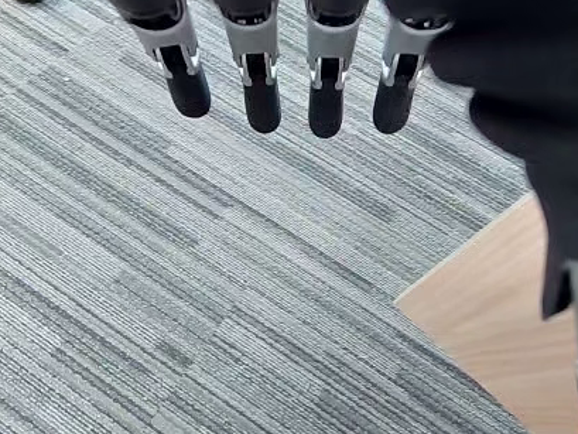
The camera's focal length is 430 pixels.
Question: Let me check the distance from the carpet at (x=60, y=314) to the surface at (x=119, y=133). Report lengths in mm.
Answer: 275 millimetres

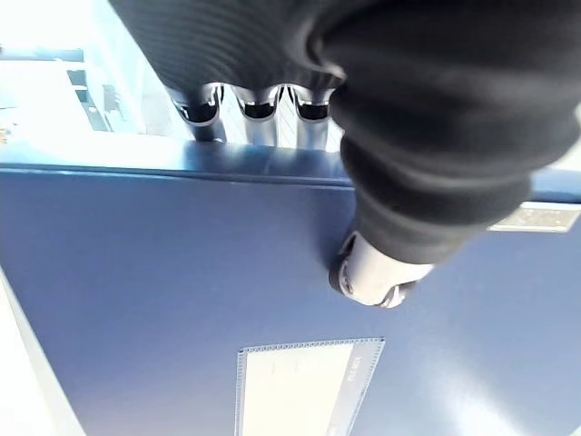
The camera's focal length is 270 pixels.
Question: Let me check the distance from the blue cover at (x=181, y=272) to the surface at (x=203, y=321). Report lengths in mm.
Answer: 30 millimetres

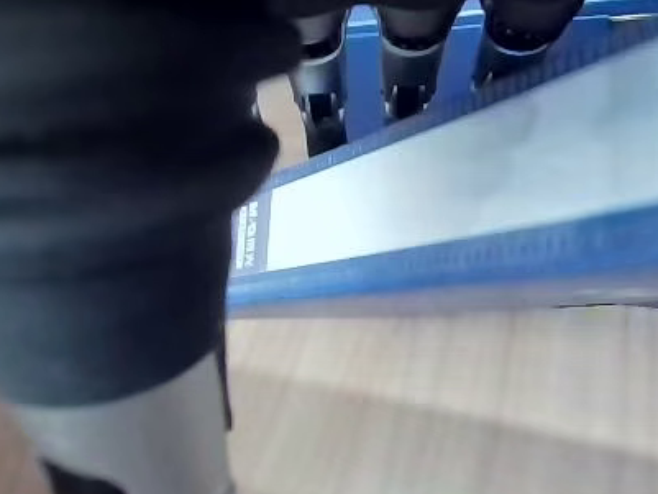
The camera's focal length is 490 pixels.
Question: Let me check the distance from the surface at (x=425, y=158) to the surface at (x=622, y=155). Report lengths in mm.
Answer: 47 millimetres

